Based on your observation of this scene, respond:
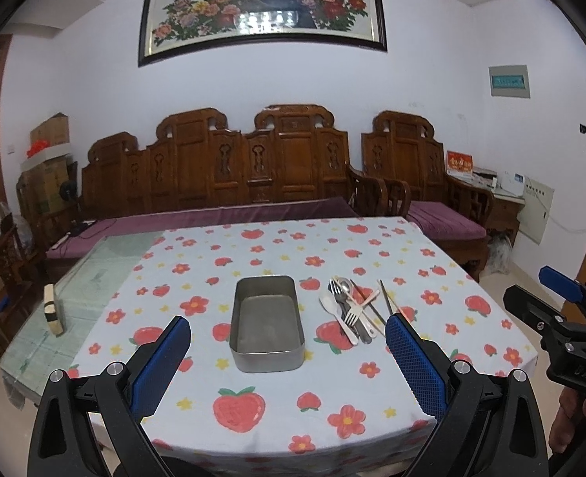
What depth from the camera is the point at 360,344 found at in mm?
405

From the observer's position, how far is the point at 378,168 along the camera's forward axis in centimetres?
156.9

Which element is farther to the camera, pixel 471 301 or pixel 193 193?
pixel 193 193

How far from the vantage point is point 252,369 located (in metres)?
0.346

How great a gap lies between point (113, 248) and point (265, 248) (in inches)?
25.12

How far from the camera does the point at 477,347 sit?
349mm

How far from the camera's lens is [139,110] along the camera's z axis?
4.356 feet

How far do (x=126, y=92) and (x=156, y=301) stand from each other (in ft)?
5.674

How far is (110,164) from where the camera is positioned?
1.396 m

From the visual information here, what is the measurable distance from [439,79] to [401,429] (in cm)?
217.1

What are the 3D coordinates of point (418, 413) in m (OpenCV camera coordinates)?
(0.195, 0.263, 0.259)

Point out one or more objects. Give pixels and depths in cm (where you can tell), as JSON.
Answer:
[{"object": "empty metal box", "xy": [266, 322], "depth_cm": 46.1}, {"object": "carved wooden sofa", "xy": [225, 182], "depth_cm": 151.0}, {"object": "armchair", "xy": [437, 201], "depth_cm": 160.2}, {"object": "strawberry-print tablecloth", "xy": [248, 410], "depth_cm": 28.9}, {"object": "small block", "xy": [53, 310]}]

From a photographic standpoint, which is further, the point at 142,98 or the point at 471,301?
the point at 142,98

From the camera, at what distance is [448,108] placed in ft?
4.736

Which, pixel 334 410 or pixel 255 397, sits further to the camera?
pixel 255 397

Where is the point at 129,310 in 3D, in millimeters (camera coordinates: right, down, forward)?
(-402, 172, 474)

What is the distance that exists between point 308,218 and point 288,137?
0.604 meters

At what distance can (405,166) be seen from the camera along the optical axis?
156.6 cm
